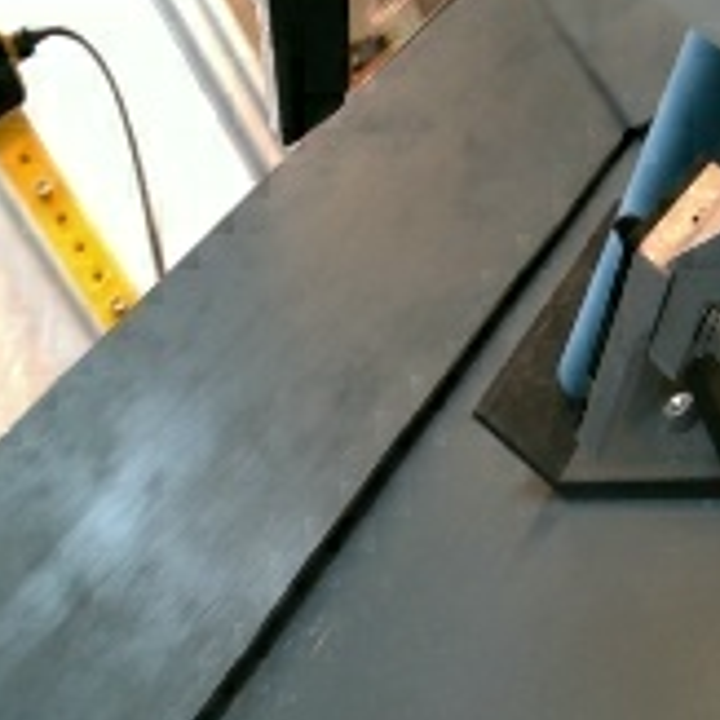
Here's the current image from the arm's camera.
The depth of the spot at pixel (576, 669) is 20 cm.
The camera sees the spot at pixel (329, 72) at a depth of 17 cm.
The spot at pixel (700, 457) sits 21 cm from the camera.
